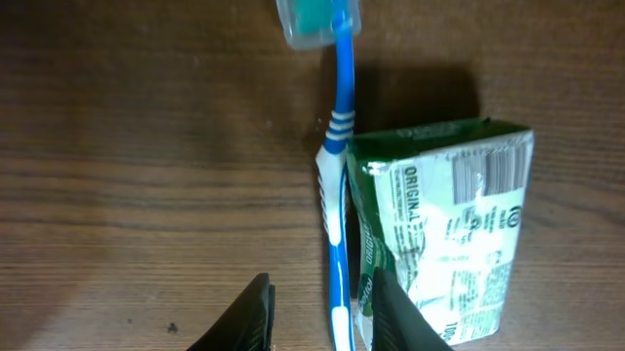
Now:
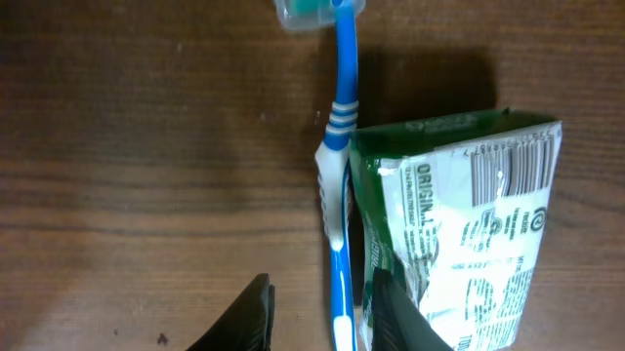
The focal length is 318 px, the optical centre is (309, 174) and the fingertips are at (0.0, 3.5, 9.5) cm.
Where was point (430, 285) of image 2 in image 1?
[418, 275]
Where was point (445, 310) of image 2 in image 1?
[433, 299]
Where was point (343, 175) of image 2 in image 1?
[341, 176]
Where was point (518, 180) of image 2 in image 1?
[495, 182]
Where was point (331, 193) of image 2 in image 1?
[330, 193]
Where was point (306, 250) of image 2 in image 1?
[308, 245]
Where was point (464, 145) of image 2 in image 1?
[446, 150]
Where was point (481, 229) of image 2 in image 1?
[463, 225]
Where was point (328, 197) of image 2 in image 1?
[328, 196]
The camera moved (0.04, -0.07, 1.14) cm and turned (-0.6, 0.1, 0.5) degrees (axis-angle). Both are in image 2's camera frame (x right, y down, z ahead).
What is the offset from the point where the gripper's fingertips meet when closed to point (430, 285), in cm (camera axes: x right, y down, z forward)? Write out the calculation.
Match in image 1: (418, 275)
Lens distortion: small
Without the rotation = (418, 275) rotated by (0.6, -0.1, -0.5) degrees = (418, 270)
Parallax in y = 270 − 285 = -15 px
Pixels from centre = 270 − 174 = 96 px
Depth = (focal length × move down − pixels from centre × move ahead) / parallax = (318 × (-0.07) − 96 × 1.14) / (-15) = (-22.26 − 109.44) / (-15) = -131.7 / (-15) = 8.8 cm
Right of the camera = (x − centre x) × depth / focal length = (430 − 309) × 8.8 / 318 = 3.3 cm
Down from the camera = (y − centre y) × depth / focal length = (285 − 174) × 8.8 / 318 = 3.1 cm
Offset = (right, down, depth) − fingertips = (3.3, 3.1, 8.8) − (0.0, 3.5, 9.5) = (3.3, -0.4, -0.7) cm
Would closing now pinch that exact spot? maybe
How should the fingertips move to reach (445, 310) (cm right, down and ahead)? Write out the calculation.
Match in image 1: (433, 299)
Lens distortion: small
Without the rotation = (433, 299) rotated by (0.6, -0.1, -0.5) degrees = (433, 294)
Parallax in y = 294 − 310 = -16 px
Pixels from centre = 294 − 174 = 120 px
Depth = (focal length × move down − pixels from centre × move ahead) / parallax = (318 × (-0.07) − 120 × 1.14) / (-16) = (-22.26 − 136.8) / (-16) = -159.06 / (-16) = 9.9 cm
Right of the camera = (x − centre x) × depth / focal length = (445 − 309) × 9.9 / 318 = 4.2 cm
Down from the camera = (y − centre y) × depth / focal length = (310 − 174) × 9.9 / 318 = 4.2 cm
Offset = (right, down, depth) − fingertips = (4.2, 4.2, 9.9) − (0.0, 3.5, 9.5) = (4.2, 0.7, 0.4) cm
Would closing now pinch that exact spot? maybe
